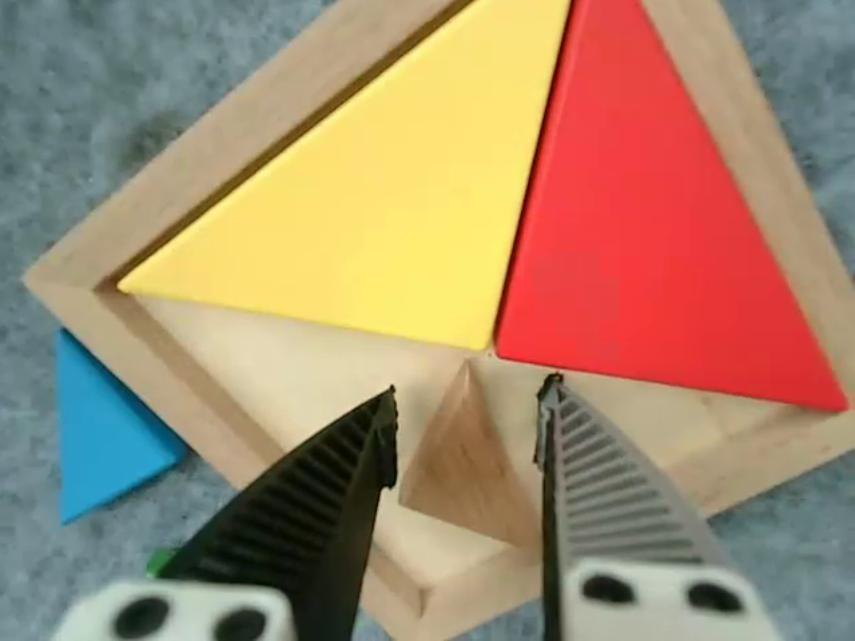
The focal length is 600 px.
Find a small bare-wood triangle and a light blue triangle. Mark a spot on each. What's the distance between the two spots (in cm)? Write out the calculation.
Small bare-wood triangle: pixel (461, 461), depth ≈ 11.9 cm
Light blue triangle: pixel (107, 428), depth ≈ 12.1 cm
Difference across the image ≈ 7.1 cm
Depth difference = 12.1 − 11.9 = 0.2 cm
Distance = √(difference across the image² + depth difference²) = √(7.1² + 0.2²) = 7.1 cm
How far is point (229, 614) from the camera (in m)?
0.070
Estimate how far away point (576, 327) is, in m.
0.108
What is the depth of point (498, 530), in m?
0.126
